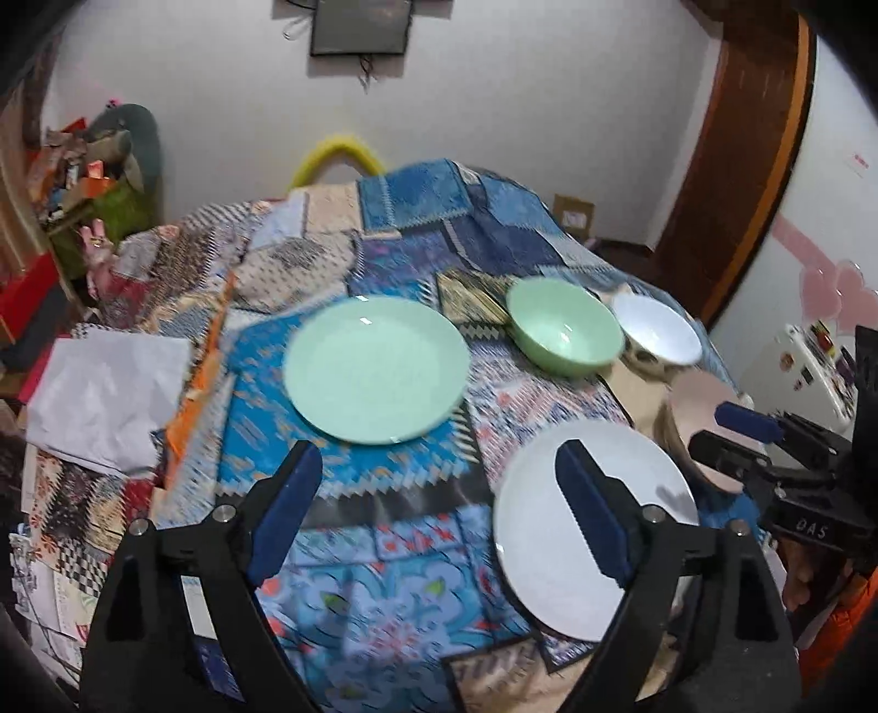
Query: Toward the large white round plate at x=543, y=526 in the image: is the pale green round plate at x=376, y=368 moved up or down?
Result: Down.
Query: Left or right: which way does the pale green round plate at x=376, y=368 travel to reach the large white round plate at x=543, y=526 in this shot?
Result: Right.
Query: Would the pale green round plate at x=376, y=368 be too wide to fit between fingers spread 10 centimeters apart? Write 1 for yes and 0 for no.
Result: 1
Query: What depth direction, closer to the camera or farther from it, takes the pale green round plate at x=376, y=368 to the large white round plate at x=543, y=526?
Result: Closer.
